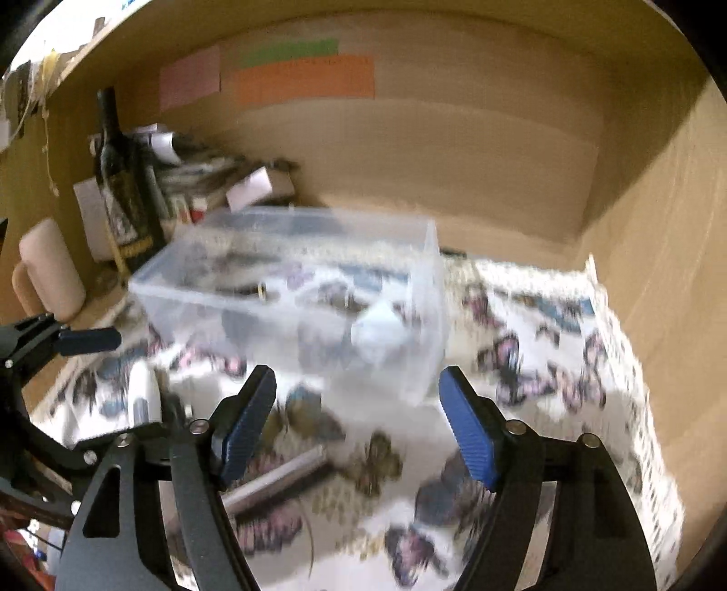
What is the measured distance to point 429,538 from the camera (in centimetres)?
11.9

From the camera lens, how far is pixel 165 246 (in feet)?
1.092

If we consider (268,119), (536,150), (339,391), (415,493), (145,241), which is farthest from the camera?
(268,119)

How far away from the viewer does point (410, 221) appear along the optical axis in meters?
0.274

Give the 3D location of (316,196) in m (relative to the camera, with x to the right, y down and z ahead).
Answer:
(-0.060, -0.156, 0.394)

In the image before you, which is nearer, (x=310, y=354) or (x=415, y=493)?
(x=415, y=493)

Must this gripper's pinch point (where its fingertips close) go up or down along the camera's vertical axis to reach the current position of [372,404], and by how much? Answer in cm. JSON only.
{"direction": "down", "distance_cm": 3.9}

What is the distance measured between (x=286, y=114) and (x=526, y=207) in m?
0.360

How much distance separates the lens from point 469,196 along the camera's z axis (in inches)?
13.40

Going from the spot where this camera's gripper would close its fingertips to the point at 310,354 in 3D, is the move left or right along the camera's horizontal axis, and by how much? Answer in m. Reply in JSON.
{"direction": "left", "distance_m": 0.033}

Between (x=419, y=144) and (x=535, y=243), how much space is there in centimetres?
22.1

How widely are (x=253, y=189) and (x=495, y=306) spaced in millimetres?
326

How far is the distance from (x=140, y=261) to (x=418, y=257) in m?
0.374

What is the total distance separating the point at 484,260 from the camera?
333 mm

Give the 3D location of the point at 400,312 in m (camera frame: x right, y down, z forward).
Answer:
(0.043, 0.010, 0.275)

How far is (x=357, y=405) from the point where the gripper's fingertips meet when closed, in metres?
0.077

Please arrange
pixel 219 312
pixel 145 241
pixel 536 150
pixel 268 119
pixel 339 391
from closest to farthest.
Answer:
pixel 219 312, pixel 339 391, pixel 536 150, pixel 145 241, pixel 268 119

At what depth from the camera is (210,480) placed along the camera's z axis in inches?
2.07

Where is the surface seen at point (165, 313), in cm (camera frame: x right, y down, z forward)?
(-16.2, 1.0, 19.8)

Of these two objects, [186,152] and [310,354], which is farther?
[186,152]

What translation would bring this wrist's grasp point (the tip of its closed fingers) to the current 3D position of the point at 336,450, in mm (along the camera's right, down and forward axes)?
(-15, 63, 39)

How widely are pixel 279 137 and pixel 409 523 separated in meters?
0.453

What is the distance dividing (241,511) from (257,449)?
0.048 metres

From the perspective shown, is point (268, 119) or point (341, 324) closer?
point (341, 324)

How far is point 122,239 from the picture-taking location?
0.269 m

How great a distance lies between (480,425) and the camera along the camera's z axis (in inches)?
2.91

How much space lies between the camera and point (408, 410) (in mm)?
192
